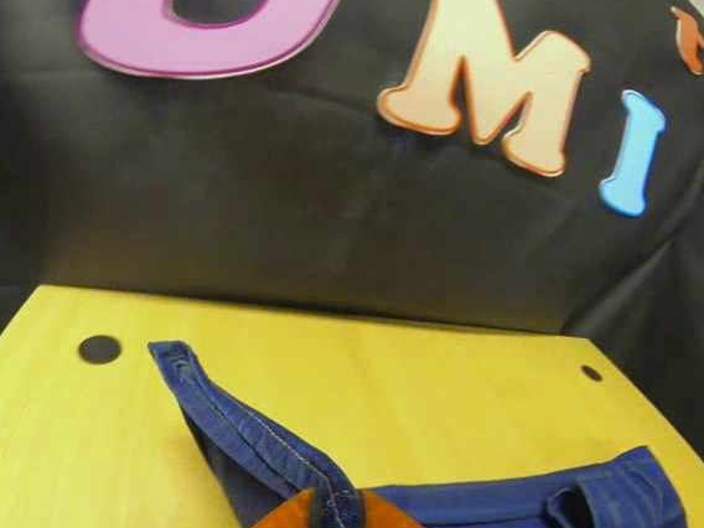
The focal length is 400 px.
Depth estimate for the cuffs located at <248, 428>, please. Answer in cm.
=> about 15.7 cm
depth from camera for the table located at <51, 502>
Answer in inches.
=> about 7.2 in
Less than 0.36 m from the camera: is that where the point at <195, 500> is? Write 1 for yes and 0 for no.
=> 1
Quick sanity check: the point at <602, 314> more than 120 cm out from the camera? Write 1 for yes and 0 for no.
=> 0
